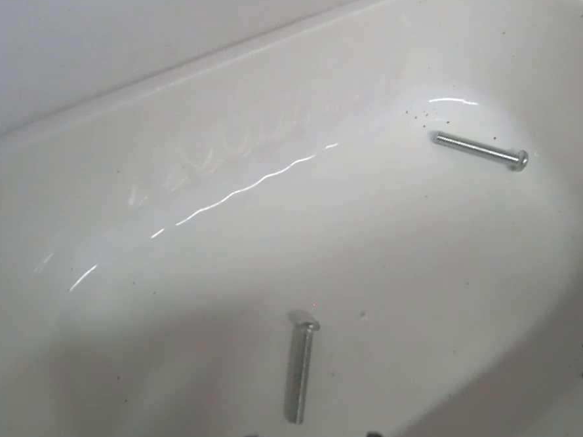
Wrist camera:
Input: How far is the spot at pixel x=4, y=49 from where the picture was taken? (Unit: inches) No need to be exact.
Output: I'd estimate 8 inches.
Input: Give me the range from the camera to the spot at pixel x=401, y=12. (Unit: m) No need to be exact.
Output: Somewhere near 0.18 meters.
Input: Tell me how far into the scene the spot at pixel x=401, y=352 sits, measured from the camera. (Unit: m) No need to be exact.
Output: It's 0.17 meters away.
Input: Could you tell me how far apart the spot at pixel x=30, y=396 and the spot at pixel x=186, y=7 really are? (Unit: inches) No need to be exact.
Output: Just about 7 inches.
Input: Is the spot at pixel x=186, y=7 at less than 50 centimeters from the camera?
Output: yes
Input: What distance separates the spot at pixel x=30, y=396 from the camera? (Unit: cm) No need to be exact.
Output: About 16 centimeters.
